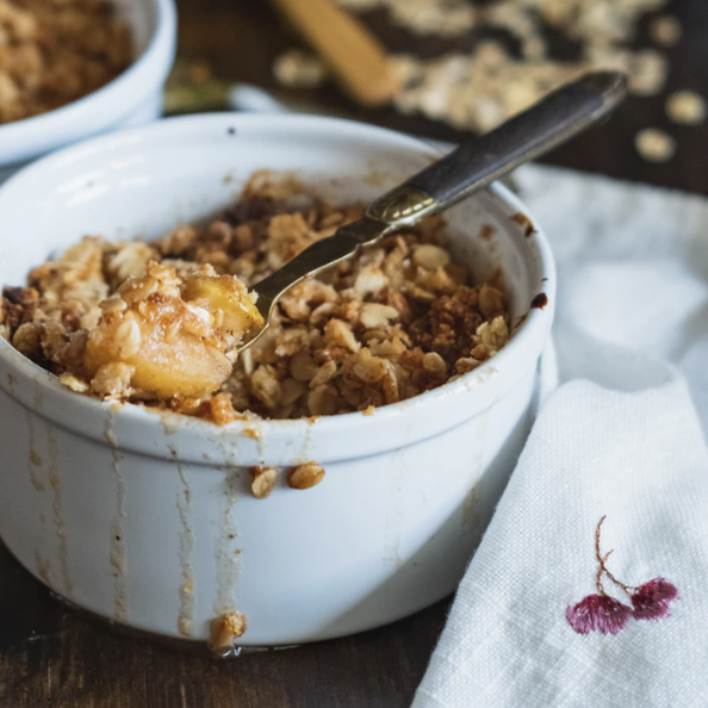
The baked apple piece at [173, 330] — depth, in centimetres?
27.5
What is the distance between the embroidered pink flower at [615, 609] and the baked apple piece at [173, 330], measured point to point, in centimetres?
8.6
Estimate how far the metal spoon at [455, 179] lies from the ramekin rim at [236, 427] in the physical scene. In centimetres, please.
8.0
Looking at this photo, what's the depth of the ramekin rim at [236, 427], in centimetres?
26.5
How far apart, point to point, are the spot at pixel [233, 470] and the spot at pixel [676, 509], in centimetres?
8.3
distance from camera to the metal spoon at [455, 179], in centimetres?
31.9
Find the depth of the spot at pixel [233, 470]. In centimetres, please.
26.9
